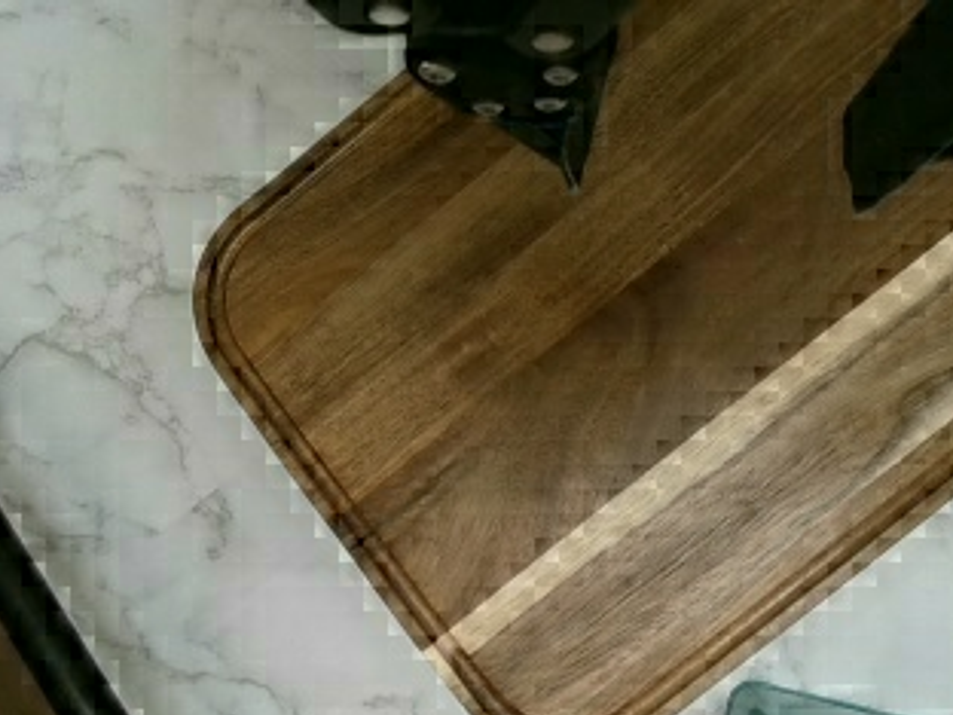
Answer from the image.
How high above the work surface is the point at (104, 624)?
approx. 0 mm
